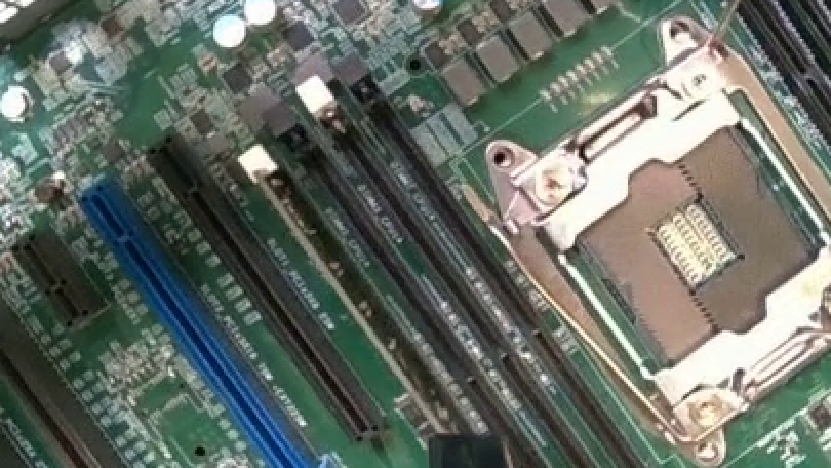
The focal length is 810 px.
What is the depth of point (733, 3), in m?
0.184
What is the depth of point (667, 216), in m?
0.210
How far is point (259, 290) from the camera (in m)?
0.198
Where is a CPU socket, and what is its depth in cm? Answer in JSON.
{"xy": [682, 228], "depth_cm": 21.0}
